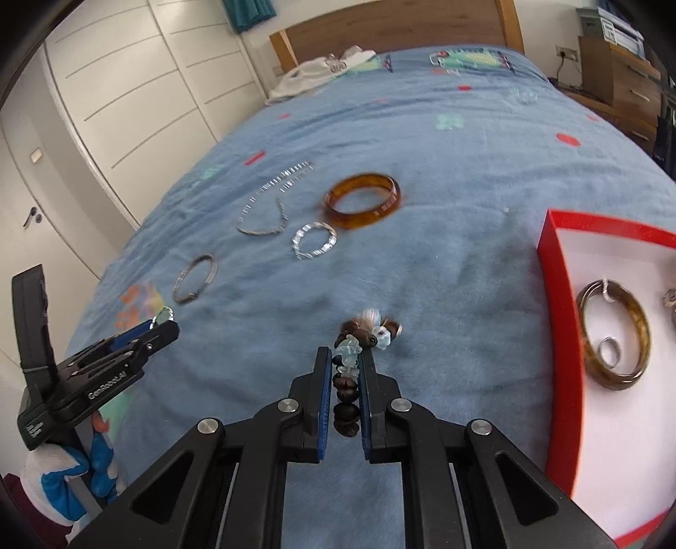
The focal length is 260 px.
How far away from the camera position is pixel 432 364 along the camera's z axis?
0.431 feet

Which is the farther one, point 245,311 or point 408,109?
point 408,109

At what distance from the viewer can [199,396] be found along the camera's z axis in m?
0.171

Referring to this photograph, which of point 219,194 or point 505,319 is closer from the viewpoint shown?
point 505,319

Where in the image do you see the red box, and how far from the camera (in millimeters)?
(554, 320), 111 millimeters

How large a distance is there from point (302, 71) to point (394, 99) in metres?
0.978

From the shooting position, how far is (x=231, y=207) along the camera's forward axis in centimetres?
32.8

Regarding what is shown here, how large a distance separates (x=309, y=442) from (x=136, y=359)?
147mm

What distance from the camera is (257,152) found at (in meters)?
0.463

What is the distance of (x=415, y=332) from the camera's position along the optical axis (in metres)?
0.146

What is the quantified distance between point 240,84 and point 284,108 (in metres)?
0.964

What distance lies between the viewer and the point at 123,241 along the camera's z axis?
96.8 cm

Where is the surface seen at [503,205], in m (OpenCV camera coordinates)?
(0.135, -0.070, 0.183)

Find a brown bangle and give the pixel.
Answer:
[614,333]

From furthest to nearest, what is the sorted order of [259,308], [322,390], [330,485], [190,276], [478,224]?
[190,276] → [259,308] → [478,224] → [330,485] → [322,390]

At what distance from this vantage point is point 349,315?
0.557 ft

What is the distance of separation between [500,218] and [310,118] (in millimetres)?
542

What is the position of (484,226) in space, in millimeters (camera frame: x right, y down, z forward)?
(108, -47, 175)

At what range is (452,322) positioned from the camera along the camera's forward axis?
141mm
